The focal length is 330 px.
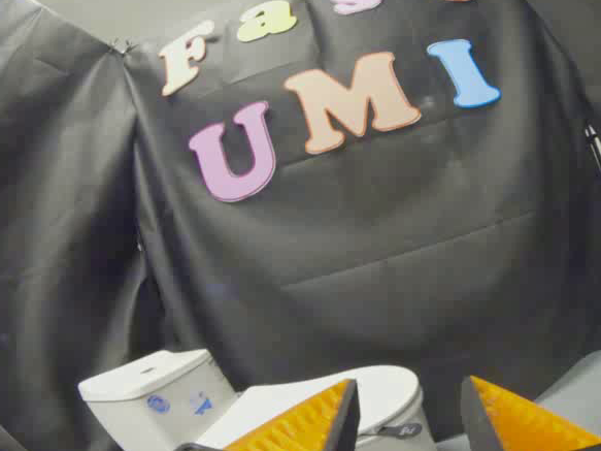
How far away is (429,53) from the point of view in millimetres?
861

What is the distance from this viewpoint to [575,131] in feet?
2.306

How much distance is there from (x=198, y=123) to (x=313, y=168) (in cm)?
49.4

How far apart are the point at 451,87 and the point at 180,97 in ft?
3.171

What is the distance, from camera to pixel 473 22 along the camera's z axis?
0.828 m

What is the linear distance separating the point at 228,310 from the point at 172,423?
1.686 feet

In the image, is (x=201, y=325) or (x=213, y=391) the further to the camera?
(x=201, y=325)

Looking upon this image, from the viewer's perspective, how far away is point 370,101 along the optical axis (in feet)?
2.943

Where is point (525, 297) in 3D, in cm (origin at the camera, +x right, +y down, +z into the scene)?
(57.8, 22.5, 71.0)

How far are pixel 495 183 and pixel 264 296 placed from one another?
72.0 cm

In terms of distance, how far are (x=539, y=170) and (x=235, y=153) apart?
35.15 inches

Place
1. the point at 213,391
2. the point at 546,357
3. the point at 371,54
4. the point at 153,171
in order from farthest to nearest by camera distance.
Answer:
the point at 153,171
the point at 371,54
the point at 546,357
the point at 213,391

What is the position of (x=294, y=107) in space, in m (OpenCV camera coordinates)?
(-0.041, -0.405, 0.964)

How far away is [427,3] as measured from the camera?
88.8cm

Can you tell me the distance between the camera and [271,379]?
2.869 feet

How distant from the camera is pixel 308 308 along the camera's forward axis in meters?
0.865

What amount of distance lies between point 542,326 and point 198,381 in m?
0.881

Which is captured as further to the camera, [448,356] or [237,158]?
[237,158]

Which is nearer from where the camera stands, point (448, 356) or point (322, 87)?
point (448, 356)

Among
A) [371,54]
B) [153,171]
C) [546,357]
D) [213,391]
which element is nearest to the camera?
[213,391]

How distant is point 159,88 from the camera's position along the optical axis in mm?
1200

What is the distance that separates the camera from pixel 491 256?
2.428 feet

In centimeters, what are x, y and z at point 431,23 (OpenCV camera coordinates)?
(37.0, -80.7, 87.4)
